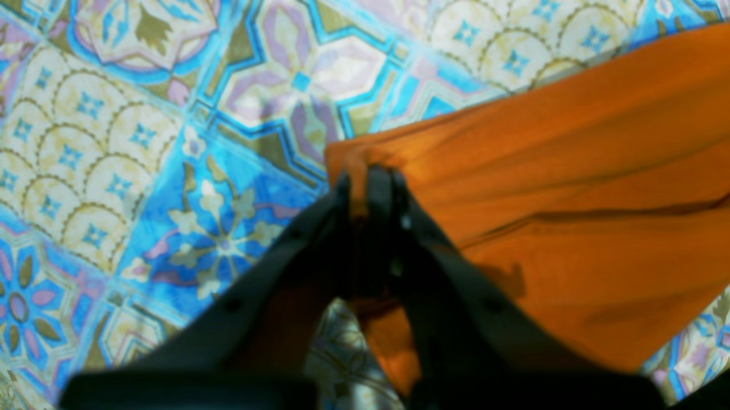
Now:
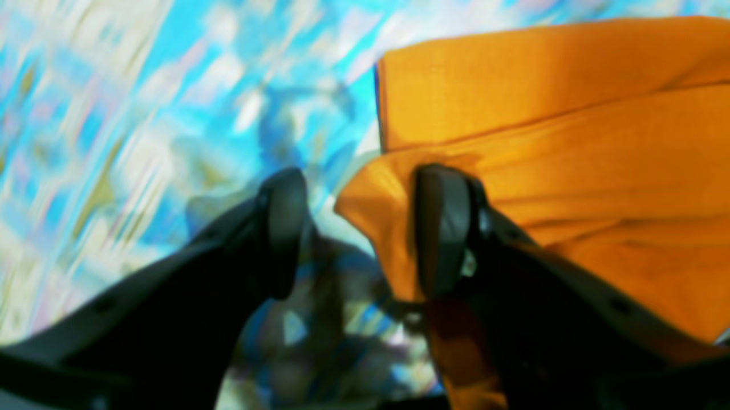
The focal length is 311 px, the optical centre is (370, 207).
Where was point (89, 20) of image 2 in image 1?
[73, 229]
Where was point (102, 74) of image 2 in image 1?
[86, 268]
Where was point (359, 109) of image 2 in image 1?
hidden
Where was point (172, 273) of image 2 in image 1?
on the gripper
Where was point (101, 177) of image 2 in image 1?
[90, 346]
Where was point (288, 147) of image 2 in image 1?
hidden
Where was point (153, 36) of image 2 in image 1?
[124, 238]
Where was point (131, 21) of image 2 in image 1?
[107, 229]
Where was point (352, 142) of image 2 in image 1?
hidden
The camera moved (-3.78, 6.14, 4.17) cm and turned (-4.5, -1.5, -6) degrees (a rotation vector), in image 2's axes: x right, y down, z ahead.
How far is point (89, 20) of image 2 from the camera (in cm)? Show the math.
Same point in image 1: (73, 229)
Lens distortion: too large to triangulate
Estimated depth: about 12.8 cm
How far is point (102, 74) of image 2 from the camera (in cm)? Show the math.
Same point in image 1: (86, 268)
Lens distortion: small
Corrected for the turn = (86, 268) rotated by (4.5, 1.5, 6) degrees = (99, 213)
Shift in y = 213 - 74 = 139 px
Pixels from centre = 213 - 207 = 6 px
Depth = (focal length * move down - pixels from centre * move ahead) / shift = (311 * 6.14 - 6 * 4.17) / 139 = (1909.54 - 25.02) / 139 = 1884.52 / 139 = 13.6 cm
